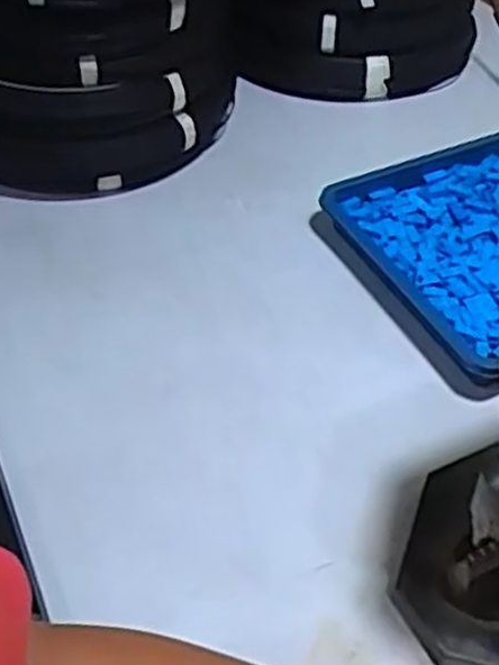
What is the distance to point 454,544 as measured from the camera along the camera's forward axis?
518 mm

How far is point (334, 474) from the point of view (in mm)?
583

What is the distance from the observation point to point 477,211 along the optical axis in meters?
0.755

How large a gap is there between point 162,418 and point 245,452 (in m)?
0.066

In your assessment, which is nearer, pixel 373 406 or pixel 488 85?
pixel 373 406

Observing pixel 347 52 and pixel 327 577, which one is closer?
pixel 327 577

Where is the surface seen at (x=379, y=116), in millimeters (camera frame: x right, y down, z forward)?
(140, -233, 902)

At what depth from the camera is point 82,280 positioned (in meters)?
0.703

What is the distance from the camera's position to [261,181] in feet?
2.628

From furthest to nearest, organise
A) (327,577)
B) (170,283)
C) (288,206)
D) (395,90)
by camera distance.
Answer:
(395,90) → (288,206) → (170,283) → (327,577)

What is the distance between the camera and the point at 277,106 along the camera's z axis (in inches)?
34.50

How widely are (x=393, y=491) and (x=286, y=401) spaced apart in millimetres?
103

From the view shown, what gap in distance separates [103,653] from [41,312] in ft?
1.065

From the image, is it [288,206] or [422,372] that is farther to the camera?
[288,206]

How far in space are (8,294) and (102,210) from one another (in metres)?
0.126

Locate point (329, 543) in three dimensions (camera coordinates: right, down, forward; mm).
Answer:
(51, 132, 551)

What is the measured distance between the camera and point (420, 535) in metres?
0.541

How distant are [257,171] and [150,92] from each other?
0.146 m

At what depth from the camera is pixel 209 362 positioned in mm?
647

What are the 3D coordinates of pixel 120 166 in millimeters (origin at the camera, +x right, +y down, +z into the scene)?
(-115, -148, 752)

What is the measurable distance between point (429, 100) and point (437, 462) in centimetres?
47.5

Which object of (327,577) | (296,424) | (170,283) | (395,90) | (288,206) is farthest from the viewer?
(395,90)

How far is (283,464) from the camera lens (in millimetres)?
590
